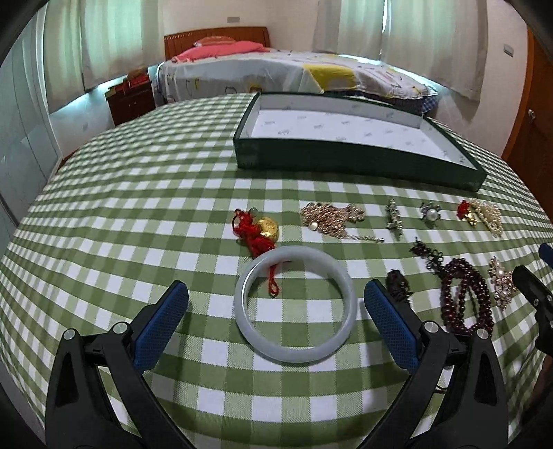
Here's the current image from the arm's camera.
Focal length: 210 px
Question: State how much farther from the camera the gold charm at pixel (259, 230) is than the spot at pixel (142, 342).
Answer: 8.6 cm

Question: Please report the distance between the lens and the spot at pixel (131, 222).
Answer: 16.0 cm

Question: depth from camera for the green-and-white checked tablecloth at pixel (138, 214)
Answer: 16.6 cm

